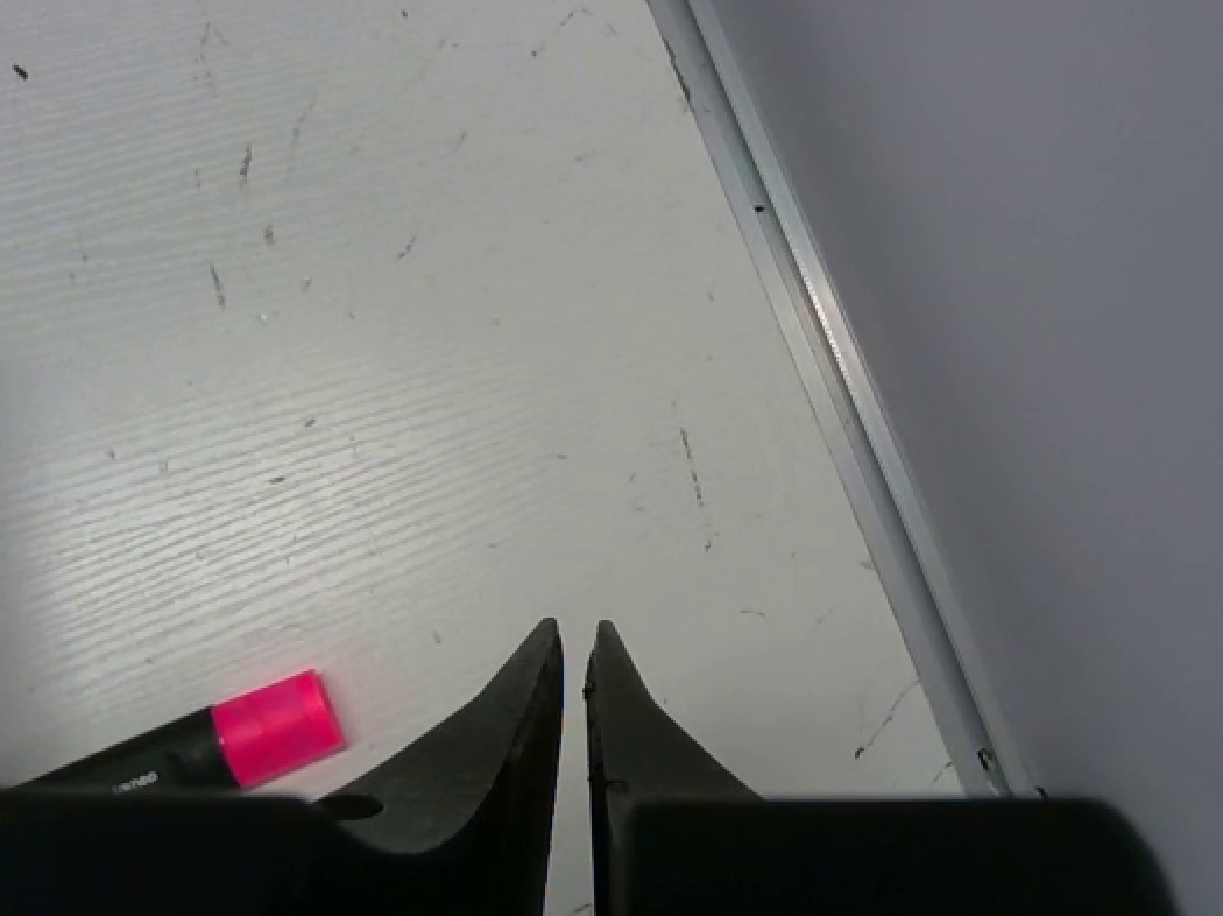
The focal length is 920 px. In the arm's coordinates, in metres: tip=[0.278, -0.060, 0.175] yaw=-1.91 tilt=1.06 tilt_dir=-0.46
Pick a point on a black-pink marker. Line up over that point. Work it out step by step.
Black-pink marker: pixel (248, 740)
Spot straight below the gripper: (496, 667)
Offset right in the image ≈ -0.075 m
Offset up in the image ≈ -0.023 m
Image right, in the arm's axes = (cos(yaw), sin(yaw)) = (cos(-1.91), sin(-1.91)) = (-0.333, -0.943)
Image up, in the arm's axes = (-sin(yaw), cos(yaw)) = (0.943, -0.333)
Move = offset right * image right + offset up * image up = -0.075 * (-0.333, -0.943) + (-0.023) * (0.943, -0.333) = (0.003, 0.078) m
Target = tip + move = (0.278, -0.060) + (0.003, 0.078) = (0.281, 0.018) m
Length of the move = sqrt(0.003^2 + 0.078^2) = 0.078 m
Lined up already (within 0.02 m)? 0.078 >= 0.02, so no
